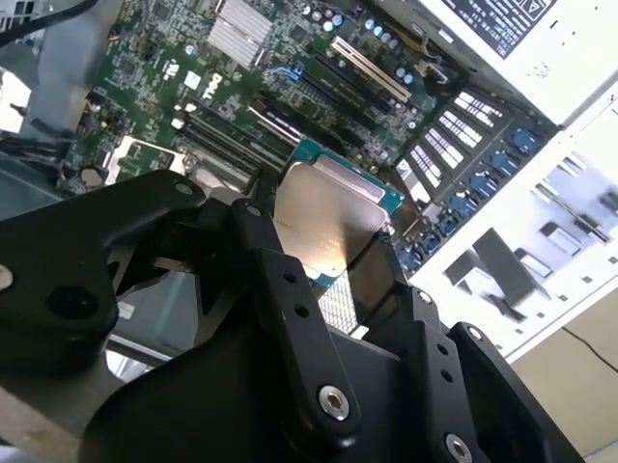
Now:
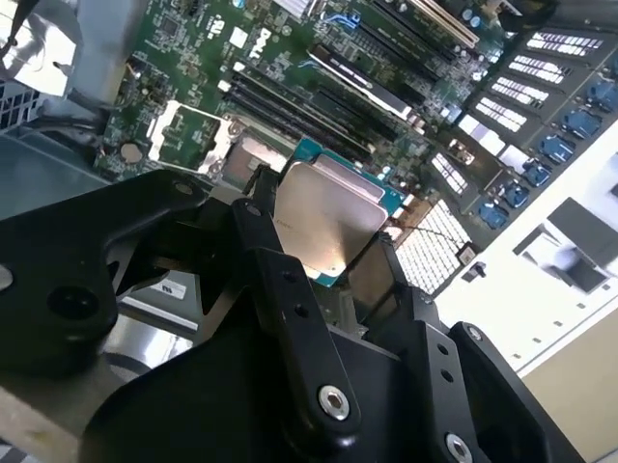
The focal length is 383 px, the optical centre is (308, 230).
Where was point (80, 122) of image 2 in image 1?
[44, 146]
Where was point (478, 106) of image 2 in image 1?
[412, 152]
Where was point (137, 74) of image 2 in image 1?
[97, 108]
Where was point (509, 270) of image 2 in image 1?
[451, 297]
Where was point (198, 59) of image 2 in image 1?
[155, 97]
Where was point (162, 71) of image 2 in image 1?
[121, 106]
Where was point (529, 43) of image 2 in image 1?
[456, 101]
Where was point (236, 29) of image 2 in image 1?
[190, 73]
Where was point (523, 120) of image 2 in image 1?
[441, 175]
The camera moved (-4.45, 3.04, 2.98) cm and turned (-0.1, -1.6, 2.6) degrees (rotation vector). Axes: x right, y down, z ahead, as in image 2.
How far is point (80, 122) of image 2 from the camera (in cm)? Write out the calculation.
Match in image 1: (44, 146)
Lens distortion: small
Without the rotation = (44, 146) rotated by (0.1, 1.6, -2.6) degrees = (56, 158)
Disparity in y = 158 - 122 = 36 px
Pixels from centre = 158 - 230 = -72 px
Depth = (focal length * move down - pixels from centre * move ahead) / disparity = (383 * 3.04 - (-72) * 2.98) / 36 = (1164.32 - (-214.56)) / 36 = 1378.88 / 36 = 38.3 cm
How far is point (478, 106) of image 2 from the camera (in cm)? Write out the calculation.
Match in image 1: (412, 152)
Lens distortion: small
Without the rotation = (412, 152) rotated by (0.1, 1.6, -2.6) degrees = (420, 146)
Disparity in x = 420 - 478 = -58 px
Pixels from centre = 420 - 308 = 112 px
Depth = (focal length * move right - pixels from centre * move ahead) / disparity = (383 * (-4.45) - 112 * 2.98) / (-58) = (-1704.35 - 333.76) / (-58) = -2038.11 / (-58) = 35.1 cm
